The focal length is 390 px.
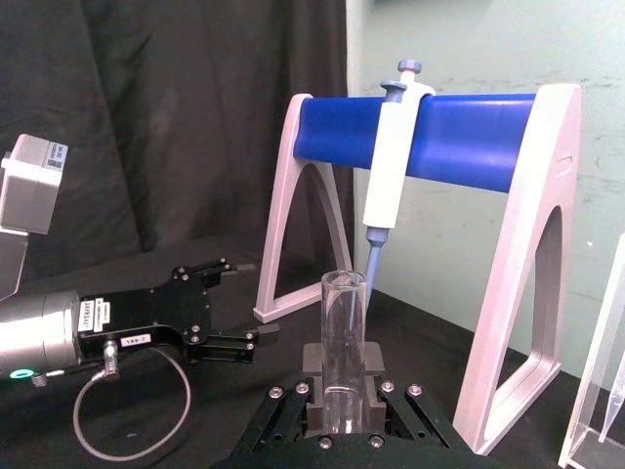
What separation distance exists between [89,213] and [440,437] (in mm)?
660

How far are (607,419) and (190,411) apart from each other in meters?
0.345

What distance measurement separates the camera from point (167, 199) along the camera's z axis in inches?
27.78

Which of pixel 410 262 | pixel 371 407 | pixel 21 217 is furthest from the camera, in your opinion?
pixel 410 262

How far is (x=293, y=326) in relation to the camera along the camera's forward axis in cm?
49.2

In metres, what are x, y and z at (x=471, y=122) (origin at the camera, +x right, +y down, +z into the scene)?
(0.119, -0.084, 0.287)

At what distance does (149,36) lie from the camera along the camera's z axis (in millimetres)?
612

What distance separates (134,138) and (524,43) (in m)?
0.645

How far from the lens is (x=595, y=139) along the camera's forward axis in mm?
560

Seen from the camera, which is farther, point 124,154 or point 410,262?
point 410,262

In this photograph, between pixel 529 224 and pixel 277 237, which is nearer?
pixel 529 224

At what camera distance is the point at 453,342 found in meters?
0.464

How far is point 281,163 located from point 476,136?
235 mm

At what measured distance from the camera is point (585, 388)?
0.273 meters

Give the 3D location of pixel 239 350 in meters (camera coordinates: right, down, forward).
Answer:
(-0.059, 0.094, 0.314)

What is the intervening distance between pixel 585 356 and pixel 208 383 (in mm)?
666

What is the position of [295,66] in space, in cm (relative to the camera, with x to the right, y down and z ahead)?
(-3.3, -33.5, 76.4)

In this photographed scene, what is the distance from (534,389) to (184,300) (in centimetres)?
33.3

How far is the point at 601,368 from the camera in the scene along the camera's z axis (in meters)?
0.271

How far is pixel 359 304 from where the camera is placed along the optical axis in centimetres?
14.0

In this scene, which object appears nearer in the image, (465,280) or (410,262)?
(465,280)

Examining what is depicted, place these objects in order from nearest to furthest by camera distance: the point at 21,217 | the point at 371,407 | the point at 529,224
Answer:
1. the point at 371,407
2. the point at 21,217
3. the point at 529,224

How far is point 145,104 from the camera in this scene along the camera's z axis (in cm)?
63.9
